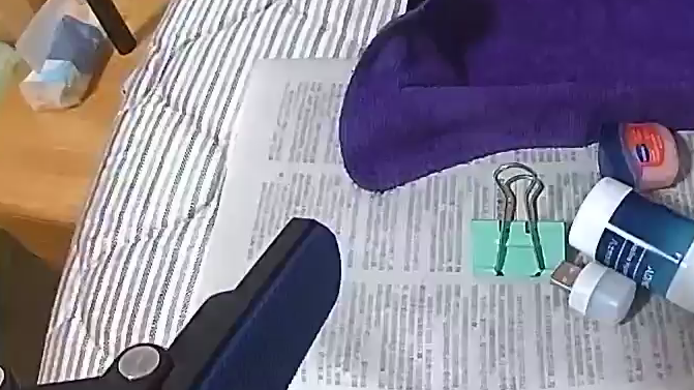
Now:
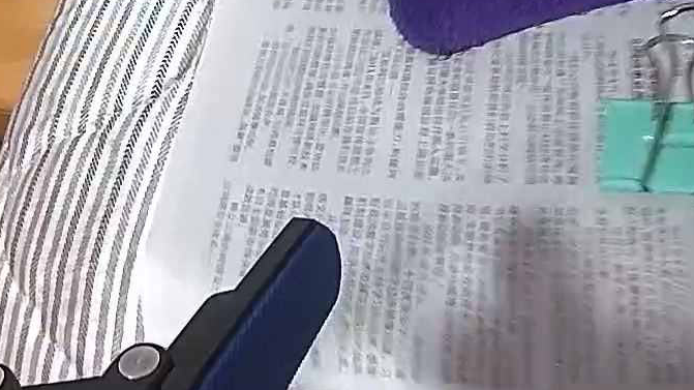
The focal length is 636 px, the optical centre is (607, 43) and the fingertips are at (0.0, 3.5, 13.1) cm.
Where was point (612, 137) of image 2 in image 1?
[478, 242]
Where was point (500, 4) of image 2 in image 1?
[414, 158]
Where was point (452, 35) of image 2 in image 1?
[384, 179]
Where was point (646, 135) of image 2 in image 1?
[497, 240]
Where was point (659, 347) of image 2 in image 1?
[507, 367]
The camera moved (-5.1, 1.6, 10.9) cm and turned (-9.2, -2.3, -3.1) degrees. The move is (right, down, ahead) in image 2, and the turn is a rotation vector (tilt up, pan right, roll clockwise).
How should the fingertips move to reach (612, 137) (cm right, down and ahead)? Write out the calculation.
Match in image 1: (478, 242)
Lens distortion: too large to triangulate
Depth ≈ 17.2 cm
Right of the camera = (x - centre x) * depth / focal length = (612 - 607) * 17.2 / 636 = 0.1 cm
Down from the camera = (y - centre y) * depth / focal length = (137 - 43) * 17.2 / 636 = 2.5 cm
Offset = (right, down, depth) - fingertips = (0.1, 2.5, 17.2) - (0.0, 3.5, 13.1) = (0.1, -1.0, 4.1) cm
Between the fingers? no
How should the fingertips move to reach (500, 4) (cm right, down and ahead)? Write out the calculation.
Match in image 1: (414, 158)
Lens distortion: too large to triangulate
Depth ≈ 19.5 cm
Right of the camera = (x - centre x) * depth / focal length = (500 - 607) * 19.5 / 636 = -3.3 cm
Down from the camera = (y - centre y) * depth / focal length = (4 - 43) * 19.5 / 636 = -1.2 cm
Offset = (right, down, depth) - fingertips = (-3.3, -1.2, 19.5) - (0.0, 3.5, 13.1) = (-3.3, -4.7, 6.4) cm
Between the fingers? no
